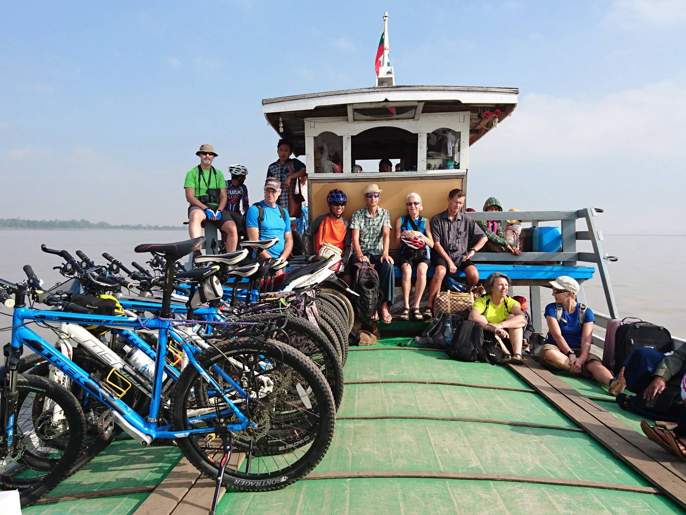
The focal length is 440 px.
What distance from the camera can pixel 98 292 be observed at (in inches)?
110

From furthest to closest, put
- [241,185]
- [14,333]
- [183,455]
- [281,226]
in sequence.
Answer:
[241,185] > [281,226] > [183,455] > [14,333]

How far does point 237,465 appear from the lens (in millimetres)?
2413

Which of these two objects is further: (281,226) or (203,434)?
(281,226)

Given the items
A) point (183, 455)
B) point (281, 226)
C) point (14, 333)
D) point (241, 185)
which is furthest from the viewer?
point (241, 185)

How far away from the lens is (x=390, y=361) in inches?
176

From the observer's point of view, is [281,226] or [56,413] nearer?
[56,413]

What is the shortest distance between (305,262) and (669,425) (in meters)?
4.02

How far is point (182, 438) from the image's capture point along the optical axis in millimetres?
2227

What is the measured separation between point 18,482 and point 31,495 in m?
0.14

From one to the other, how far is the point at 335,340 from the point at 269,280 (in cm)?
102

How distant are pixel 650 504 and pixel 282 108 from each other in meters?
5.57

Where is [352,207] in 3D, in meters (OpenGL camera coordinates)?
(0.14, 0.70, -6.20)

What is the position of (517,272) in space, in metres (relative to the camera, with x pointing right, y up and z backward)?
(2.27, -0.20, -5.68)

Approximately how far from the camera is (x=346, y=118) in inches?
245

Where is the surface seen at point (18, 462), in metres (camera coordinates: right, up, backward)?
(-1.66, -1.05, -2.30)

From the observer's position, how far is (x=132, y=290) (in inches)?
124

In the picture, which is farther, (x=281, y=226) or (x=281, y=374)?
(x=281, y=226)

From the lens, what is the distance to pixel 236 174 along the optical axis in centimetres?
622

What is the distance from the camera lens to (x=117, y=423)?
2.23 m

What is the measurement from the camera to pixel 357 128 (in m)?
6.26

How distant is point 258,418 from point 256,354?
1.18 feet

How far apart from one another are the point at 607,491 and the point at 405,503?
42.0 inches
